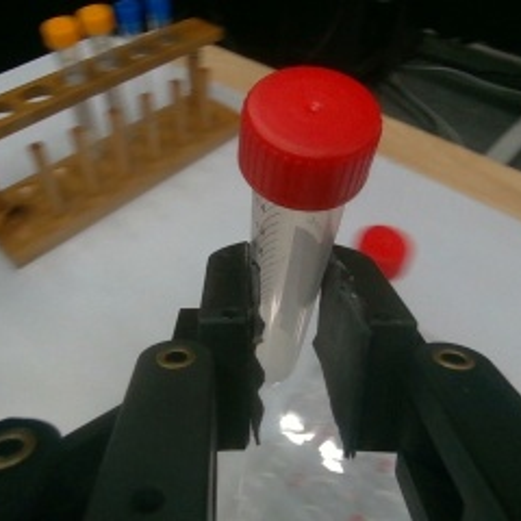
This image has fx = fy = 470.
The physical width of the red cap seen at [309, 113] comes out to 0.016 meters.
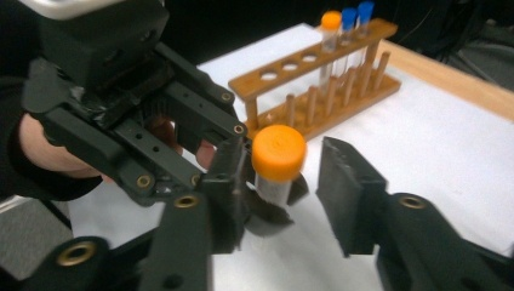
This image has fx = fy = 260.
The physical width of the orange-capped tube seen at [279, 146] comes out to 0.020 meters.
